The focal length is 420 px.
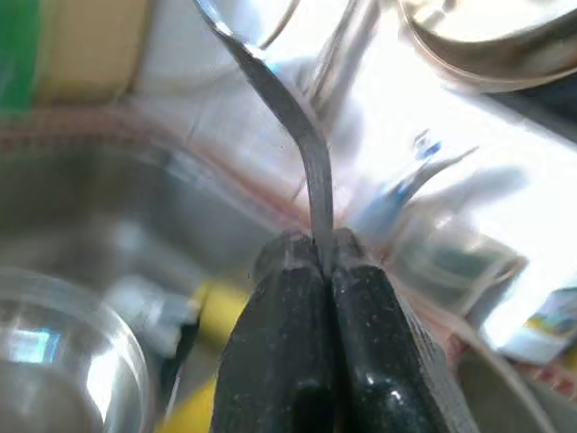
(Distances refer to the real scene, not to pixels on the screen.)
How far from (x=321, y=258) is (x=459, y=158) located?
1.258 feet

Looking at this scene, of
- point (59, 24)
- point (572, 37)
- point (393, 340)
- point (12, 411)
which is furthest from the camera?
point (59, 24)

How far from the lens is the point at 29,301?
218 millimetres

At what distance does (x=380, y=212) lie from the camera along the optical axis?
478mm

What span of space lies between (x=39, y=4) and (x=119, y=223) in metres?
0.266

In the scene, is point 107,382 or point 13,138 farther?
point 13,138

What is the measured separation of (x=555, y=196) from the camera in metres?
0.466

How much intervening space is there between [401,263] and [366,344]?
1.307 ft

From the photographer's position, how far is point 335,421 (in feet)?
0.208

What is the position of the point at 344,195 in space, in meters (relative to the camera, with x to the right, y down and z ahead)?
(0.074, -0.028, 0.553)

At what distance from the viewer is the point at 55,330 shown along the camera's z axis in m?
0.218

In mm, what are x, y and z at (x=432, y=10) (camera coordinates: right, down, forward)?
(143, -205, 419)

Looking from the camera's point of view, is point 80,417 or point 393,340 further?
point 80,417

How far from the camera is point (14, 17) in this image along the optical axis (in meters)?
0.394

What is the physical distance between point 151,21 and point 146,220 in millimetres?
291

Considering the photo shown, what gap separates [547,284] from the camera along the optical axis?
0.401 m

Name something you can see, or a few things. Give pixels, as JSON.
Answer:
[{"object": "metal spoon", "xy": [282, 115]}]

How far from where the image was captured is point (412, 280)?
0.434 metres
